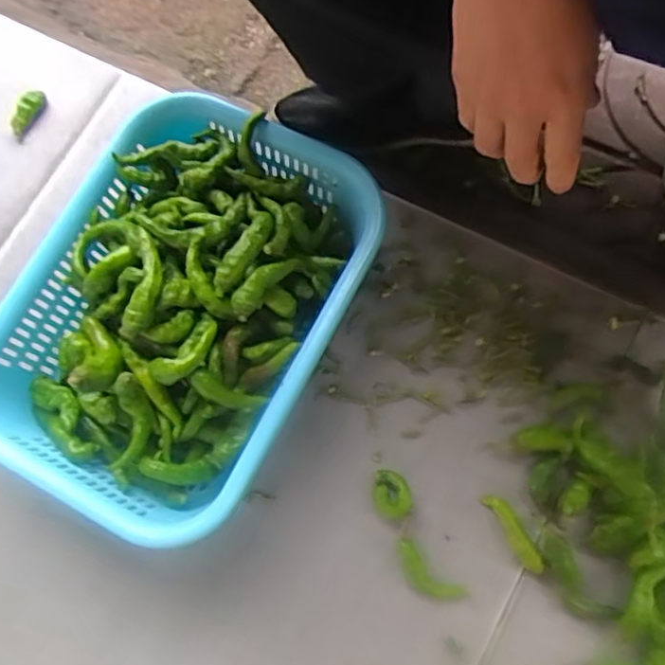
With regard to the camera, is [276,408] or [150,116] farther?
[150,116]

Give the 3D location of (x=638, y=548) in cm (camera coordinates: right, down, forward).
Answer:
(24.0, 16.9, 48.9)

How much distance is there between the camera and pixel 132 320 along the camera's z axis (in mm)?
480

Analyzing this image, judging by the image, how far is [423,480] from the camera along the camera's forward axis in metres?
0.54

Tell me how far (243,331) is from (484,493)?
24.6 cm

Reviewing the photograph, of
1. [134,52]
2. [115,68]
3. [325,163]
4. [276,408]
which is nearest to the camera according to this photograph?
[276,408]

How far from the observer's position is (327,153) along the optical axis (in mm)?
544

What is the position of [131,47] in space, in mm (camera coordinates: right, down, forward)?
(-241, -340, 763)

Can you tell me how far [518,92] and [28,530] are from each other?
1.690 ft

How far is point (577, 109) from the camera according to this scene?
37.1 centimetres

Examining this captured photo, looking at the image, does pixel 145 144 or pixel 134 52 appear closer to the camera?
pixel 145 144

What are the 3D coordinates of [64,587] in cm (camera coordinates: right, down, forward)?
(-22.5, 21.5, 52.0)

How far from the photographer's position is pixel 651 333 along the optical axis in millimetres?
570

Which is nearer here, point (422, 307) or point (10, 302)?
point (10, 302)

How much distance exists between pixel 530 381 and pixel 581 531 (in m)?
0.13

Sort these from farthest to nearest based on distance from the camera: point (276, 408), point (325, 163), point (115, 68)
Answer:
point (115, 68) → point (325, 163) → point (276, 408)

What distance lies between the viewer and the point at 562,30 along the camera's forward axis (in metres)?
0.33

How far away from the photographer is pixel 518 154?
42.0cm

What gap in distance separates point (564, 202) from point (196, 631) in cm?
54.1

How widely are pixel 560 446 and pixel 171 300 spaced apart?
1.129 ft

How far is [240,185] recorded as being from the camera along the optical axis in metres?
0.56

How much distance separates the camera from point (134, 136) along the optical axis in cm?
55.4

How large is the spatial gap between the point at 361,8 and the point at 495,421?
358 mm
